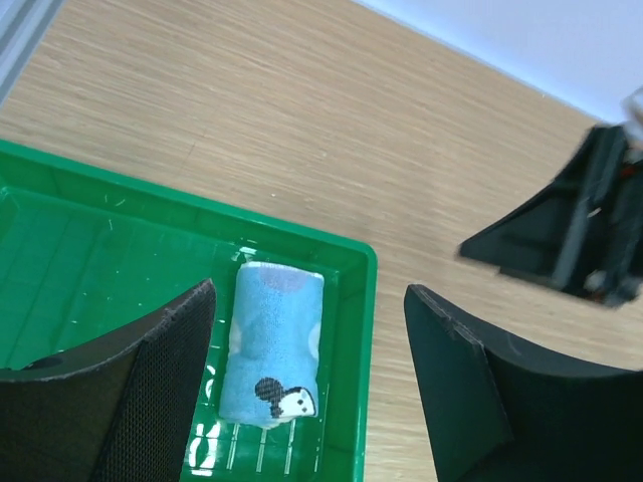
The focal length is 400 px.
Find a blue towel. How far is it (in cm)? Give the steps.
Location: (268, 391)
Opposite edges: (266, 428), (288, 266)
Apparent span = sqrt((288 - 266)^2 + (428 - 266)^2) = 163 px
Real span: about 13.9 cm
Distance = focal length * real span / apparent span = 400 * 13.9 / 163 = 34.1 cm
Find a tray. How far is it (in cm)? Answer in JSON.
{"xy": [101, 245], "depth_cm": 37.1}
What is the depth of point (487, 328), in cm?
9.7
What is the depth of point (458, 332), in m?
0.096
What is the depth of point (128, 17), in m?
0.471
